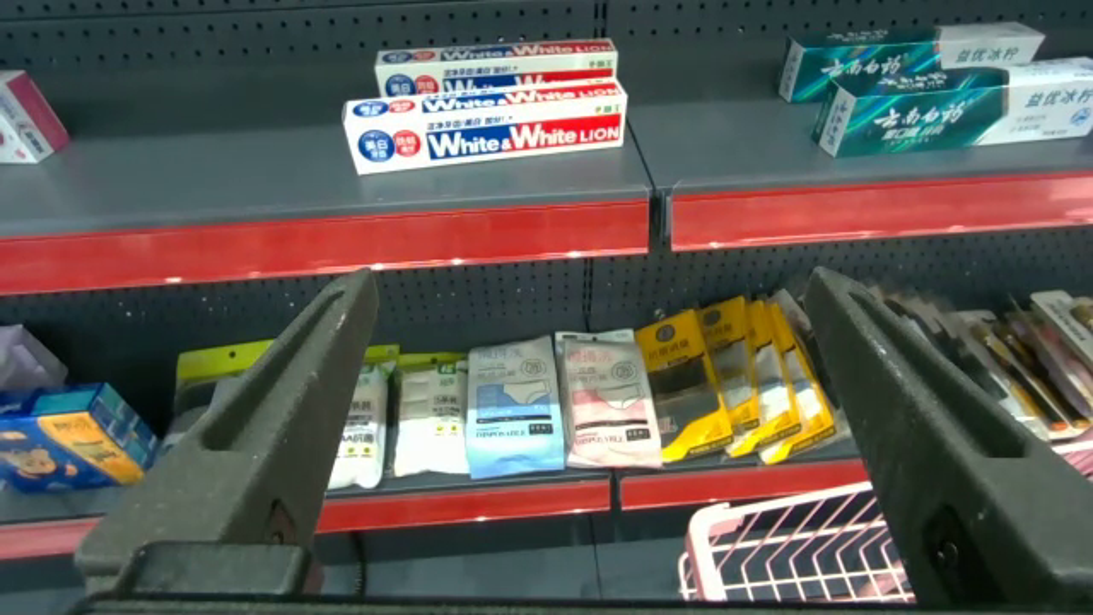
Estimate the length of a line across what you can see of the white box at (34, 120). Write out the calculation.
Actual span ≈ 6.0 cm
Endpoints: (34, 86), (34, 161)
Span in the image = 161 − 86 = 75 px
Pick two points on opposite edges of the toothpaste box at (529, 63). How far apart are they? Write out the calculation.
Actual span ≈ 20.6 cm
Endpoints: (376, 74), (616, 58)
Span in the image = √((616 − 376)² + (74 − 58)²) = 241 px
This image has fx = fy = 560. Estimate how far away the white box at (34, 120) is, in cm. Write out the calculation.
Distance from the camera = focal length × actual span / span in the image = 560 × 6.0 / 75 = 44.8 cm
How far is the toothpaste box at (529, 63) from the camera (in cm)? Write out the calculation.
Distance from the camera = focal length × actual span / span in the image = 560 × 20.6 / 241 = 47.9 cm
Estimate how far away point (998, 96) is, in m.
0.42
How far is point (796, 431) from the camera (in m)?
0.69
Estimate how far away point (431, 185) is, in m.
0.40
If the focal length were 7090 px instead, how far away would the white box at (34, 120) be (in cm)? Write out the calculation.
Distance from the camera = focal length × actual span / span in the image = 7090 × 6.0 / 75 = 567.2 cm
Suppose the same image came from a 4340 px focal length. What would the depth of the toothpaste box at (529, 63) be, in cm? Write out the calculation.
Distance from the camera = focal length × actual span / span in the image = 4340 × 20.6 / 241 = 371.0 cm
